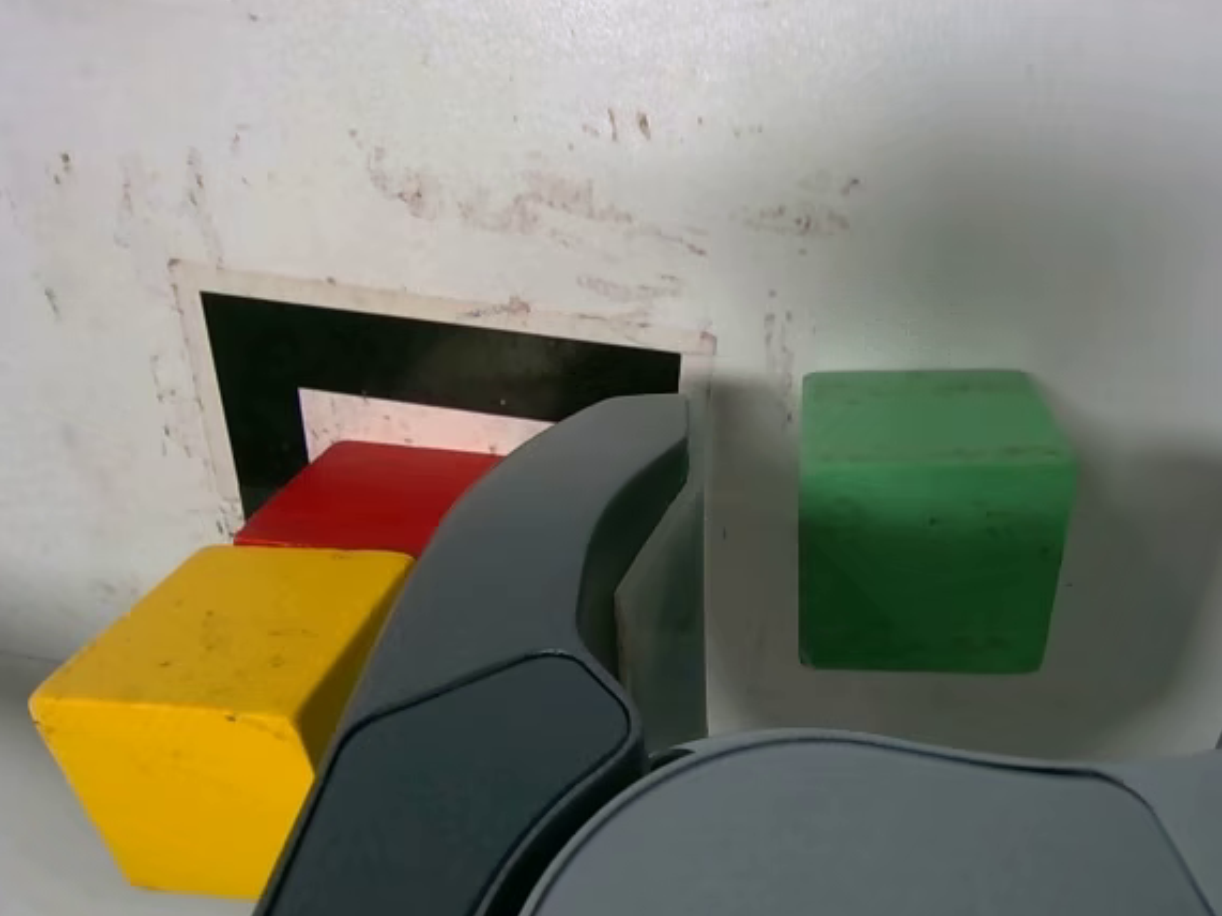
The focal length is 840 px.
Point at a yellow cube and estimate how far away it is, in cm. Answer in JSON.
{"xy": [206, 703], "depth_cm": 11.3}
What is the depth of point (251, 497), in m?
0.193
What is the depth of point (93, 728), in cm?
11.6
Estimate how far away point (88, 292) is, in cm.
17.1
